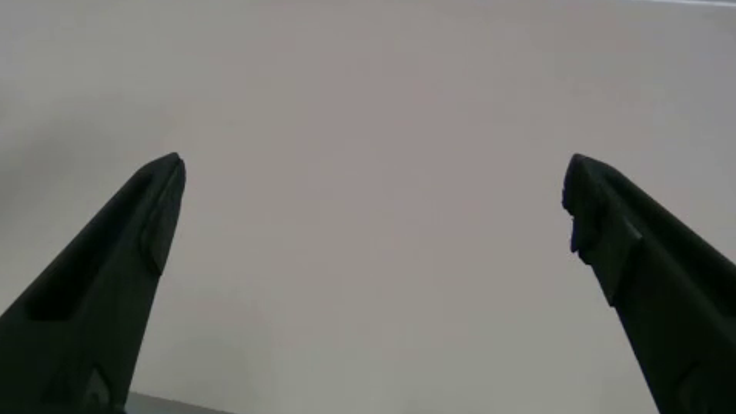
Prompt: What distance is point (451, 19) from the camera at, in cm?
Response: 56.7

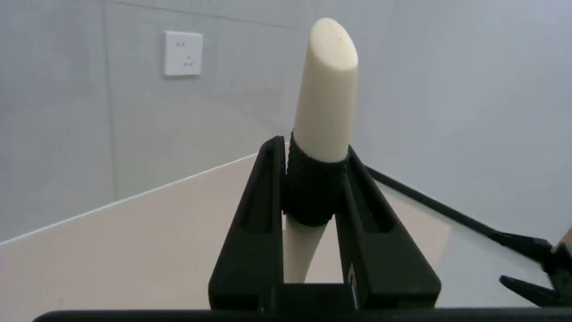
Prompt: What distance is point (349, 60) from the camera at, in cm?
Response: 7.9

